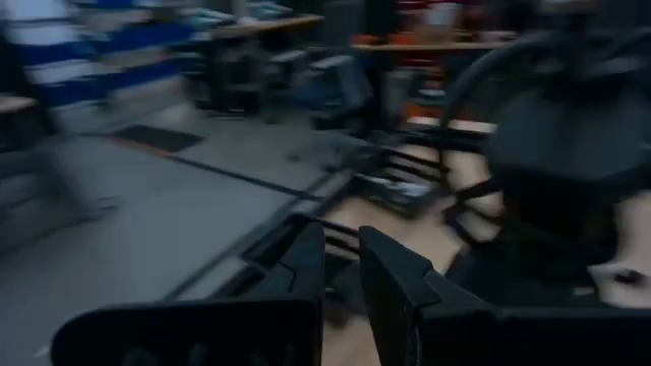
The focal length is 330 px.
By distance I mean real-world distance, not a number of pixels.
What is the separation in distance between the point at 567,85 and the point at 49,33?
204.86 inches

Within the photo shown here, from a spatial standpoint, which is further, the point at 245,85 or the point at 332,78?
the point at 245,85

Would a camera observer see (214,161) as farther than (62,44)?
No

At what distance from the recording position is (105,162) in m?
3.141

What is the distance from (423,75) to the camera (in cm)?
271.4

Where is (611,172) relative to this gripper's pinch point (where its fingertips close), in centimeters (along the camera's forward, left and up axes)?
(2.2, -10.5, 2.5)

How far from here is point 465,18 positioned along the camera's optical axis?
8.300 feet

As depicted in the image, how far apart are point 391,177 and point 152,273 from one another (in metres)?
1.569

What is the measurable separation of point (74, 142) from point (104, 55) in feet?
4.143

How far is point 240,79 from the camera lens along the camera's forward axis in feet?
12.741

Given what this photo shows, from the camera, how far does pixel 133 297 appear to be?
1.559 m

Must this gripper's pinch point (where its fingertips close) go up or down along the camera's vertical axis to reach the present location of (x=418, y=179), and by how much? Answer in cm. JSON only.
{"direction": "up", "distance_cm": 3.1}

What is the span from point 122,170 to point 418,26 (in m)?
2.793

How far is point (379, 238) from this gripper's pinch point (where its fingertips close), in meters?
0.016

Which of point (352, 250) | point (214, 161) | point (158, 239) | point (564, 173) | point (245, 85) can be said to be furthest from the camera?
point (245, 85)

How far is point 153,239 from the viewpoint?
1.968 m

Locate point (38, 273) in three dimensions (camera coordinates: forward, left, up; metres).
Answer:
(1.786, 1.587, -0.482)

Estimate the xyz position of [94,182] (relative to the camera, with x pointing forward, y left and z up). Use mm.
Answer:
(2773, 1985, 30)

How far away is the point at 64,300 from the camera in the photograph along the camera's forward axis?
1593 mm

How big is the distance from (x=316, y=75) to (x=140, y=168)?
70.06 inches

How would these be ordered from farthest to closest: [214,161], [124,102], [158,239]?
[124,102], [214,161], [158,239]

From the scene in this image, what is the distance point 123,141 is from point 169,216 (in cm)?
202.4

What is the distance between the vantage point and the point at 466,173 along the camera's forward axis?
60.8 cm

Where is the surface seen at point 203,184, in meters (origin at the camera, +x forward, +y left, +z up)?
(2.549, 0.959, 0.012)

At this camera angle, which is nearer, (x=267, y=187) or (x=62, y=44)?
(x=267, y=187)

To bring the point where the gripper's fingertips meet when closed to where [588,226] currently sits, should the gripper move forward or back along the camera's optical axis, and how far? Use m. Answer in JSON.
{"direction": "forward", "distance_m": 0.049}

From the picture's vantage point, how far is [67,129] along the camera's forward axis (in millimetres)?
4008
